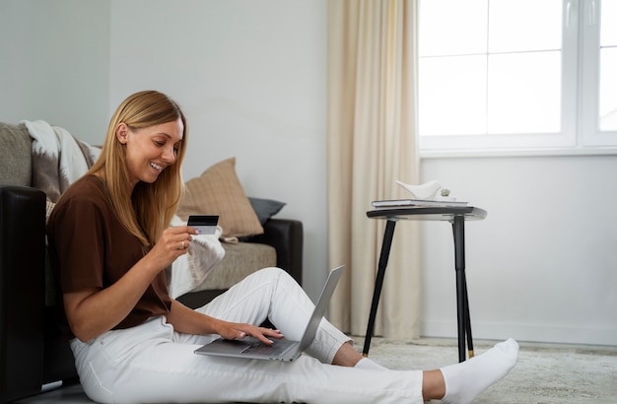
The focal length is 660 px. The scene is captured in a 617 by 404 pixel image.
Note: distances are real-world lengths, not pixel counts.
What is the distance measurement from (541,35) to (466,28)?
36cm

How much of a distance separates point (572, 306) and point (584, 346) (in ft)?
0.63

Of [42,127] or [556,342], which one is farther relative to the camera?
[556,342]

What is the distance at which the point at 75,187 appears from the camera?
1.49 metres

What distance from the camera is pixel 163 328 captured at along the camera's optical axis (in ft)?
5.18

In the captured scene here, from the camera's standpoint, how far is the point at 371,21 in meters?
3.27

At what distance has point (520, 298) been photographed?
3146mm

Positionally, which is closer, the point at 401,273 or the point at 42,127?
the point at 42,127

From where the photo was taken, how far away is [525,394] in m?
1.94

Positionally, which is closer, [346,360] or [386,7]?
[346,360]

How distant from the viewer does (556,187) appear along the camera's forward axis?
312 cm

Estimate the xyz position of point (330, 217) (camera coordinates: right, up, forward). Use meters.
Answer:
(0.11, -0.08, 3.30)

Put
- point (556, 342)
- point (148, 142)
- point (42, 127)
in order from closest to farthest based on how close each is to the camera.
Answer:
point (148, 142) → point (42, 127) → point (556, 342)

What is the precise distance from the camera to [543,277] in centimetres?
312

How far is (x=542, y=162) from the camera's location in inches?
123

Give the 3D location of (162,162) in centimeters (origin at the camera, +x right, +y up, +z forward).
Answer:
(-35, 10, 158)

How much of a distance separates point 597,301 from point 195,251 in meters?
1.89

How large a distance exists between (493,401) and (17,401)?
4.13 feet

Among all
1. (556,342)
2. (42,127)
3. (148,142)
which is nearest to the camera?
(148,142)

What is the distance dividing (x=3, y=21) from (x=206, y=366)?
2.19 metres

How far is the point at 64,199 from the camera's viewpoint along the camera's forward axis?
1480 millimetres

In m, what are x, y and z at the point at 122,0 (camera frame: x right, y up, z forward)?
(-1.08, 1.17, 3.81)

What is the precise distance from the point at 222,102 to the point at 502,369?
2507mm
